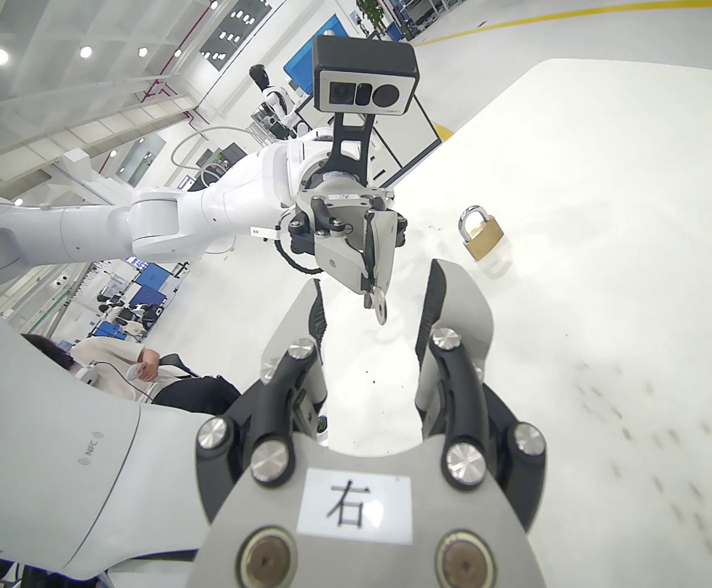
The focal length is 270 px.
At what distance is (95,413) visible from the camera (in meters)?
0.303

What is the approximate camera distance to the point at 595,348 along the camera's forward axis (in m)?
0.188

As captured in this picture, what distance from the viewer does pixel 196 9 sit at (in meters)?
4.461

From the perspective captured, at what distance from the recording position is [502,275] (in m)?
0.278

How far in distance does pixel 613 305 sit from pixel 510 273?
0.300 ft

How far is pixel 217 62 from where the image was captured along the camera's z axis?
512.5 cm

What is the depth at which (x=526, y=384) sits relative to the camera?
20.8cm

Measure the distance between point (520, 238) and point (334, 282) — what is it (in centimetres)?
33.9

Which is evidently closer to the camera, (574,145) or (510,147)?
(574,145)

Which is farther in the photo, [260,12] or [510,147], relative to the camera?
[260,12]

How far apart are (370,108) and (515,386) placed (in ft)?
0.795

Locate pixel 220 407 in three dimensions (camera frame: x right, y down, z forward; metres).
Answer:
(-0.593, 0.528, 1.100)

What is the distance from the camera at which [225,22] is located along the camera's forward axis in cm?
476.4

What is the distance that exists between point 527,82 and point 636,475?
58.0 cm

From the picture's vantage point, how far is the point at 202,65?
513.0 cm

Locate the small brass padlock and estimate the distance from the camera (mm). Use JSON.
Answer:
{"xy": [481, 234], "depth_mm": 297}

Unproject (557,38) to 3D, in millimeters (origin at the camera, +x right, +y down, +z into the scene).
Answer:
(1604, -1999, 1915)

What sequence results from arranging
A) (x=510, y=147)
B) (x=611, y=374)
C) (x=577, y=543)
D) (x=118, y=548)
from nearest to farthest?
(x=577, y=543), (x=611, y=374), (x=118, y=548), (x=510, y=147)
